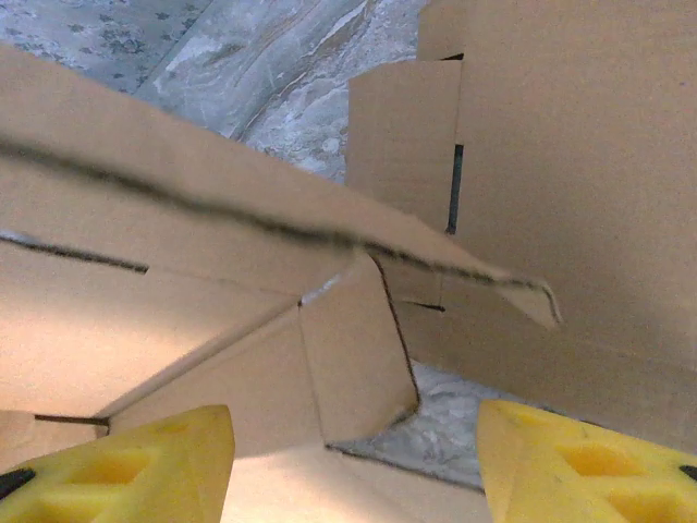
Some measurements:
Please tell me the depth of the spot at pixel (577, 418) as seen from the camera. In cm, please. Number only.
25.4
Is the spot at pixel (675, 222) less than 30 centimeters from the camera? Answer yes or no.
Yes.
Now find how far the spot at pixel (591, 157) is from the spot at pixel (432, 397). In cm, please. Number only.
19.1
Please compute the straight-line distance between the spot at pixel (452, 319) and the spot at pixel (577, 418). In cm, please. Number only.
9.5
Give me the range from the camera to the spot at pixel (591, 157). In cm, please. Number only.
23.5
Find the distance between the spot at pixel (432, 397) and the camera. In cm, please. Number only.
31.3
Find the distance between the spot at pixel (452, 319) and the camera. In cm, please. Number only.
29.2
The spot at pixel (476, 319) — depth (cm)? Number only.
28.1
